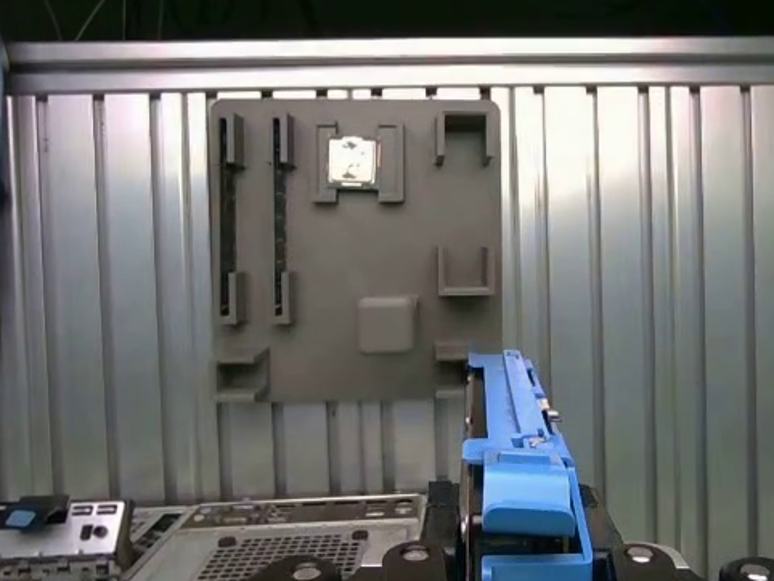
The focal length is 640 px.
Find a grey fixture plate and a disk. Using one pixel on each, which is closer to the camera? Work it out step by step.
Grey fixture plate: at (355, 249), depth ≈ 45.8 cm
Disk: at (519, 475), depth ≈ 12.0 cm
Comparison: 12.0 < 45.8
Closer: disk
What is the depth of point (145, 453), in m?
0.46
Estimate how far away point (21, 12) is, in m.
1.25
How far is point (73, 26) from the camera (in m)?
1.26
